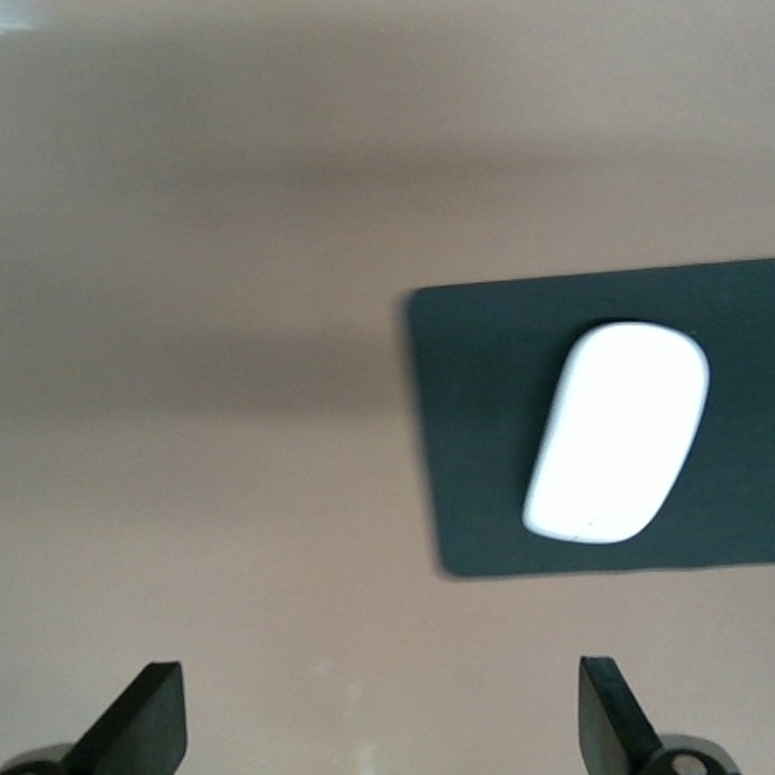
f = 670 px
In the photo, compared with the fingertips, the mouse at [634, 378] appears higher.
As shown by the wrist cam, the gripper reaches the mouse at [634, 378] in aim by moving up.
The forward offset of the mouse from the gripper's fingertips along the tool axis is 116 mm.
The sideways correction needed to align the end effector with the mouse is 95 mm to the right.
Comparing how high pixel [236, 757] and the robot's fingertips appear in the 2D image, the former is lower.
